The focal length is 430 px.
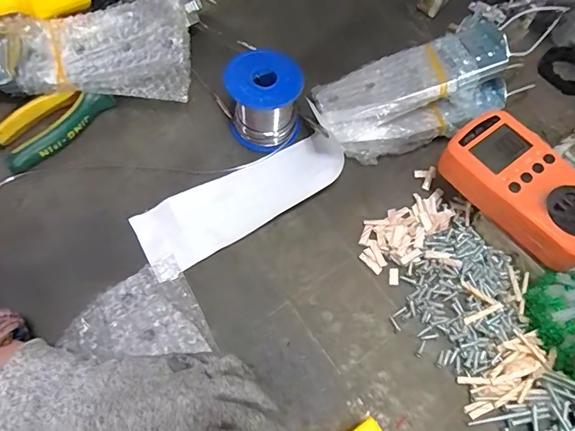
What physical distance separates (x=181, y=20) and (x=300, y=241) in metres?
0.22

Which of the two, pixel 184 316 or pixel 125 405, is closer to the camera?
pixel 125 405

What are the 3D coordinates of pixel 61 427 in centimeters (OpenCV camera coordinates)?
(-12.4, 11.7, 24.0)

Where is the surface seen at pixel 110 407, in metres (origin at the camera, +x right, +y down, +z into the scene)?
(-0.097, 0.106, 0.241)

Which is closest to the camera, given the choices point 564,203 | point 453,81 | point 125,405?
point 125,405

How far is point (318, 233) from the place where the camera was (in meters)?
0.36

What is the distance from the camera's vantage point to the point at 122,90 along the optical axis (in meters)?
0.40

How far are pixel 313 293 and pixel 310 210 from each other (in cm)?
7.3

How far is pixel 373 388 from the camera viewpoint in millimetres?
309

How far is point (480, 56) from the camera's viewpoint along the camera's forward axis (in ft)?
1.22

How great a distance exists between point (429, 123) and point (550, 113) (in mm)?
144

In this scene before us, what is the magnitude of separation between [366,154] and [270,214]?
103mm

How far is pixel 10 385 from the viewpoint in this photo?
0.25 metres

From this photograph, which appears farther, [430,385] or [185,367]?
[430,385]

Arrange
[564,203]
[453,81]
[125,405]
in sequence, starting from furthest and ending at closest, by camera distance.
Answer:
[453,81]
[564,203]
[125,405]

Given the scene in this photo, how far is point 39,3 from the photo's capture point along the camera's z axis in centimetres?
38.5

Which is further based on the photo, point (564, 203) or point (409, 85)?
point (409, 85)

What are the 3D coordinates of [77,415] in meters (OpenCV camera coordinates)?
(-0.116, 0.111, 0.242)

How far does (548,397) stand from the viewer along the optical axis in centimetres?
29.7

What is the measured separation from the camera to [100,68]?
38.4 cm

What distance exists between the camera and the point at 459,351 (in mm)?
316

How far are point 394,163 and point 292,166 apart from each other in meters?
0.09

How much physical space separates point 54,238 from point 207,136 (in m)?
0.15
